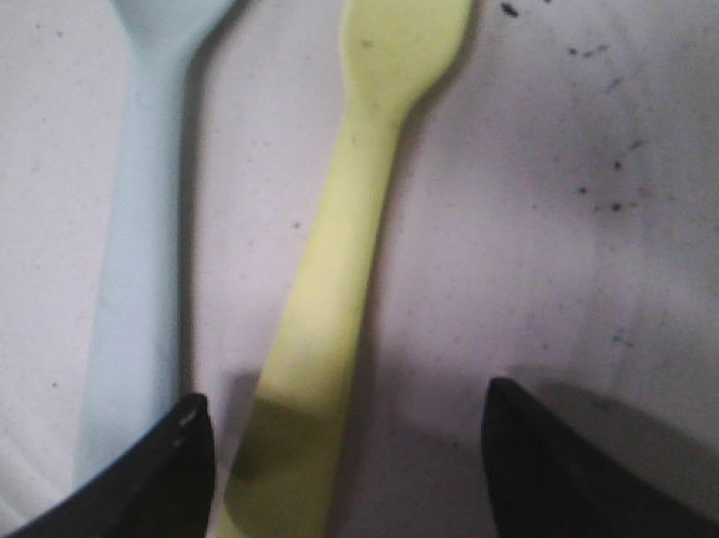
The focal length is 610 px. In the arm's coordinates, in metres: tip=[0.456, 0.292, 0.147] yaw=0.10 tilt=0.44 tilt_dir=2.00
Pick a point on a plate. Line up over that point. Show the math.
Plate: at (563, 233)
Going straight down, the gripper lands at: (363, 426)
Gap right in the image ≈ 0.040 m
Gap up in the image ≈ 0.037 m
Image right, in the arm's axes = (cos(yaw), sin(yaw)) = (cos(0.10), sin(0.10)) = (0.995, 0.100)
Image up, in the arm's axes = (-sin(yaw), cos(yaw)) = (-0.100, 0.995)
Move = gap right · image right + gap up · image up = 0.040 · (0.995, 0.100) + 0.037 · (-0.100, 0.995) = (0.036, 0.041) m
Target = tip + move = (0.456, 0.292) + (0.036, 0.041) = (0.492, 0.333) m
Length of the move = √(0.036² + 0.041²) = 0.055 m
Already lined up (within 0.02 m)? 0.055 ≥ 0.02, so no
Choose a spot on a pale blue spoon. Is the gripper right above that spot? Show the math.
Pale blue spoon: at (167, 18)
Going straight down, the gripper lands at: (363, 426)
Gap right in the image ≈ -0.038 m
Gap up in the image ≈ 0.084 m
Image right, in the arm's axes = (cos(yaw), sin(yaw)) = (cos(0.10), sin(0.10)) = (0.995, 0.100)
Image up, in the arm's axes = (-sin(yaw), cos(yaw)) = (-0.100, 0.995)
Move = gap right · image right + gap up · image up = -0.038 · (0.995, 0.100) + 0.084 · (-0.100, 0.995) = (-0.046, 0.080) m
Target = tip + move = (0.456, 0.292) + (-0.046, 0.080) = (0.410, 0.372) m
Length of the move = √((-0.046)² + 0.080²) = 0.092 m
Lined up (within 0.02 m)? 0.092 ≥ 0.02, so no
